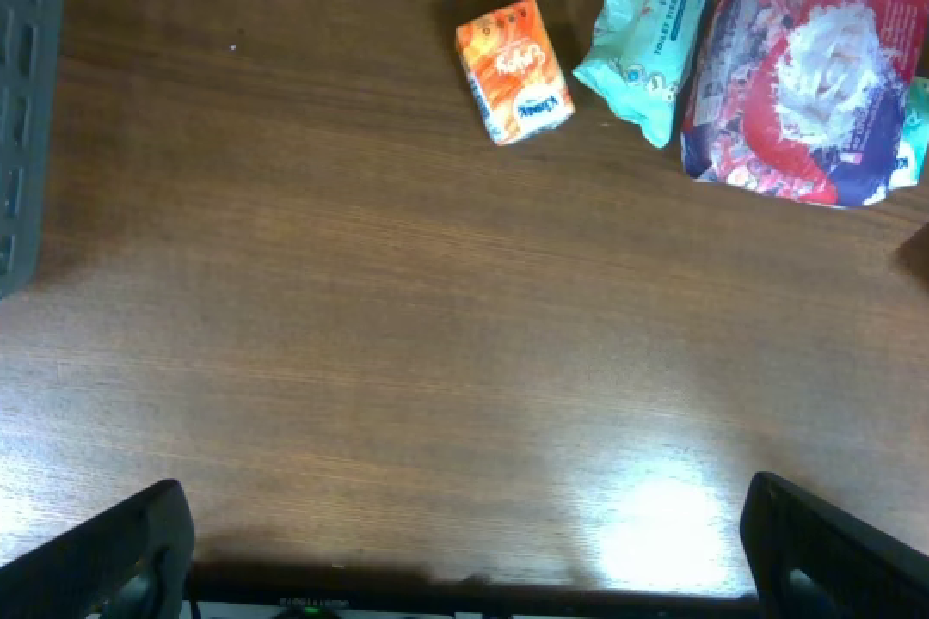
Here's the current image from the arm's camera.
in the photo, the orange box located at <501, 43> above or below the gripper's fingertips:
Above.
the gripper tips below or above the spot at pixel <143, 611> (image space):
Above.
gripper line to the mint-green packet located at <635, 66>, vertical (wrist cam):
Up 57 millimeters.
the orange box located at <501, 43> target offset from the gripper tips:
Right 19 millimeters, up 69 millimeters, forward 306 millimeters.
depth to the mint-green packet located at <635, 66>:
338 millimeters.
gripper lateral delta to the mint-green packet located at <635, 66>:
Right 100 millimeters.
